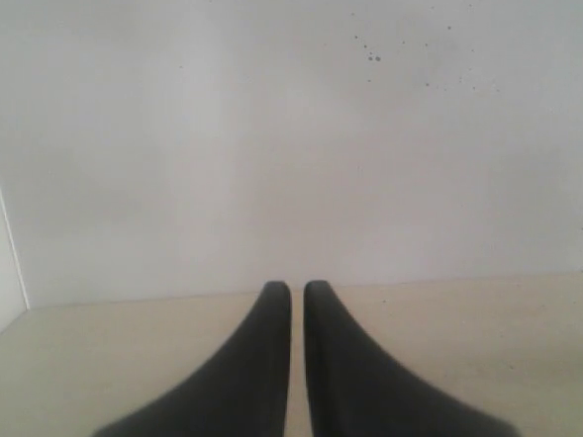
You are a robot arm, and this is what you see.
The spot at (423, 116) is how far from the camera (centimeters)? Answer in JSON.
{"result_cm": 60.2}

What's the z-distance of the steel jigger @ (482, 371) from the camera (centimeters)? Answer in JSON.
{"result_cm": null}

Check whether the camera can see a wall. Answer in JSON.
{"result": true}

